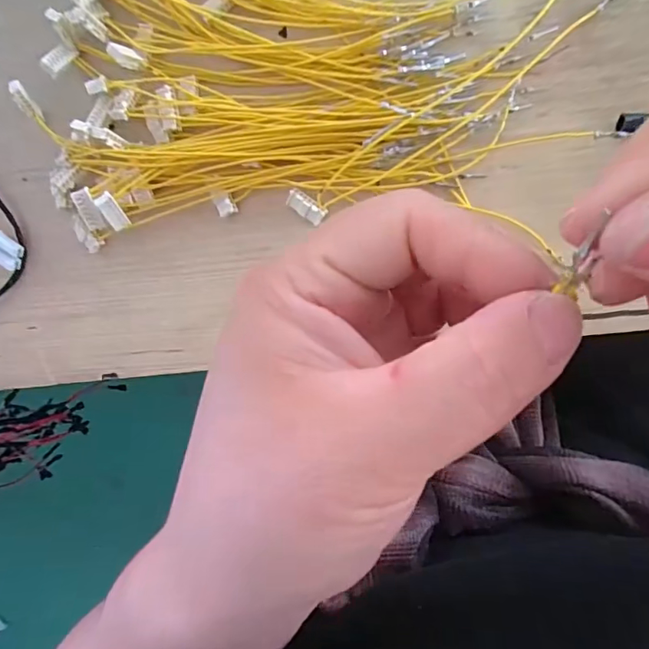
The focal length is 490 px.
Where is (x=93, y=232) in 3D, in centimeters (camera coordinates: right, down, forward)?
(-11.7, -4.6, 24.6)

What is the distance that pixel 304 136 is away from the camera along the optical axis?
0.226 meters

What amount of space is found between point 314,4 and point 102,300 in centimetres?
18.0

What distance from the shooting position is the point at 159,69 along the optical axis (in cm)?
23.6

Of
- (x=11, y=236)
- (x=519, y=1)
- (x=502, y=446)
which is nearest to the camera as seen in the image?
(x=519, y=1)

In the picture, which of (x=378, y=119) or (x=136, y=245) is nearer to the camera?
(x=378, y=119)

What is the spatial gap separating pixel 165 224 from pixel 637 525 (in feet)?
0.924

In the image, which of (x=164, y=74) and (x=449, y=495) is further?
(x=449, y=495)

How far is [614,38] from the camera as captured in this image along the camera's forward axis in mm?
217

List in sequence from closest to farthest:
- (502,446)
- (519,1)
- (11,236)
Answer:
(519,1)
(11,236)
(502,446)

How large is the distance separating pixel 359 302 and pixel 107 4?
0.231m

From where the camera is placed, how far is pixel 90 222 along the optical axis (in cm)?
24.0

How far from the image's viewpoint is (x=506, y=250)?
0.102 m

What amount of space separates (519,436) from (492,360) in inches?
9.35

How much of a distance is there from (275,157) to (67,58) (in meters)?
0.117

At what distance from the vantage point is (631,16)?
8.46 inches

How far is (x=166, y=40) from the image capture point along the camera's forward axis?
237 mm

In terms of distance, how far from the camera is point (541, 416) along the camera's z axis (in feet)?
0.991

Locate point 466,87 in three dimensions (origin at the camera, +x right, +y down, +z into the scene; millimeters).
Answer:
(64, -108, 221)

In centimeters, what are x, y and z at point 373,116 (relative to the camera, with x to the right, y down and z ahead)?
(2.3, -9.7, 22.5)

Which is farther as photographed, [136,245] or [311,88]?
[136,245]

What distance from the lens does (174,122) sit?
23.5 centimetres

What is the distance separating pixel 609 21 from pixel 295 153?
151 millimetres
